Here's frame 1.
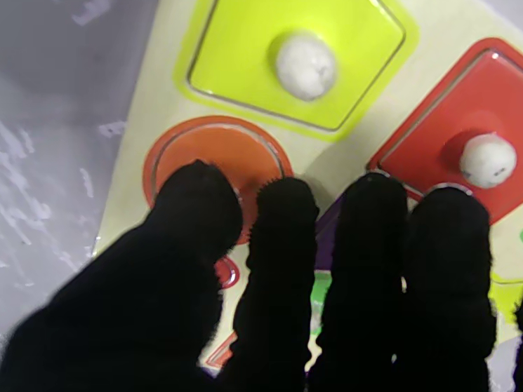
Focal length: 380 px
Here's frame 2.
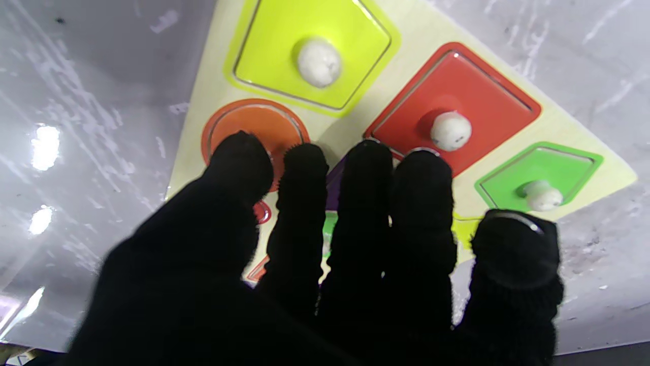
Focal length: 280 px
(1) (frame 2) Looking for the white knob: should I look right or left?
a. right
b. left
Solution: a
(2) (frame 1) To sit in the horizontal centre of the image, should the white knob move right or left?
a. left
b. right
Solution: a
